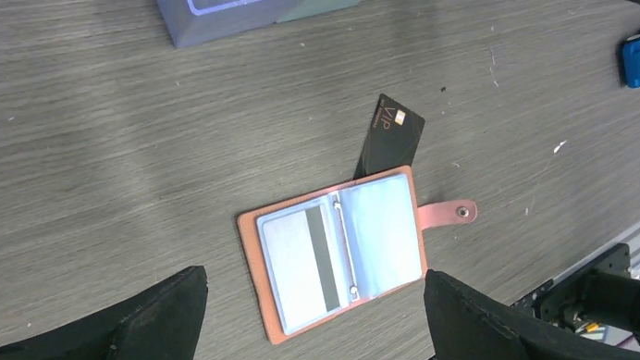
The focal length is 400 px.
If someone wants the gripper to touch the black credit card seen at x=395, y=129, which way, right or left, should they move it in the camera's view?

right

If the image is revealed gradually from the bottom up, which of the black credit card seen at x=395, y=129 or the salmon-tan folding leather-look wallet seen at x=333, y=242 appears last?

the black credit card

